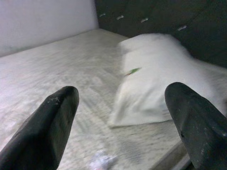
* **point x=146, y=115 distance from lens (inches):** 19.7
* **point x=65, y=124 → point x=58, y=72 length (inches):** 33.0
* **sensor-to-point x=84, y=124 distance (inches):** 20.9
* **viewer distance to point x=58, y=72 (inches):** 33.6
* **lens-to-point x=65, y=139 distance (inches):** 3.1
